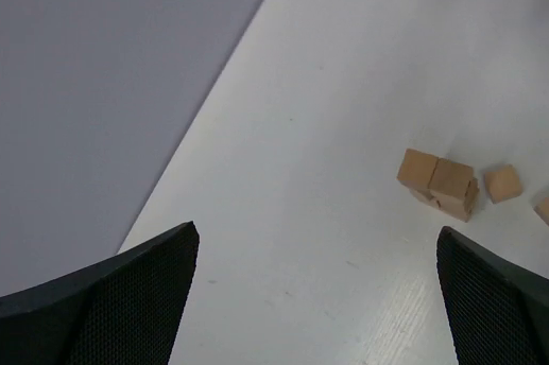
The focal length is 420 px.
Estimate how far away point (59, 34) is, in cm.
42.2
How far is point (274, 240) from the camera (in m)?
0.53
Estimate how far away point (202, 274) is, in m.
0.56
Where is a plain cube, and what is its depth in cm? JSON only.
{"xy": [503, 185], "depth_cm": 42.5}
